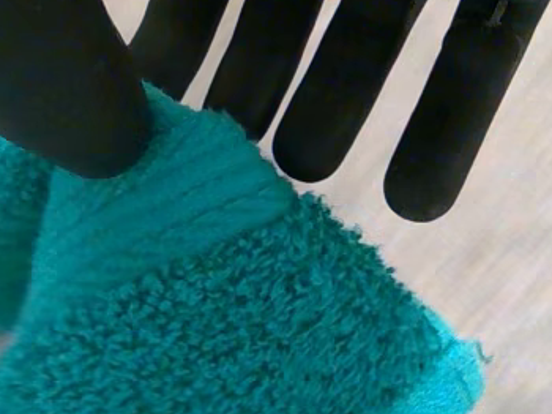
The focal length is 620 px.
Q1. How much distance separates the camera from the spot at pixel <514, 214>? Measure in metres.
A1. ~0.502 m.

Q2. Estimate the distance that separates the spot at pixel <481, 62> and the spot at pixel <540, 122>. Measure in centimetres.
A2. ~41.5 cm.

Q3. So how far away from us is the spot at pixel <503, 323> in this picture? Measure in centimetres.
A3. ~50.0 cm.

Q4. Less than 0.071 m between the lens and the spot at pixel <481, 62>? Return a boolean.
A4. False

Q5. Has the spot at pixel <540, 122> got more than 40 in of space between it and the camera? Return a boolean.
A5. False

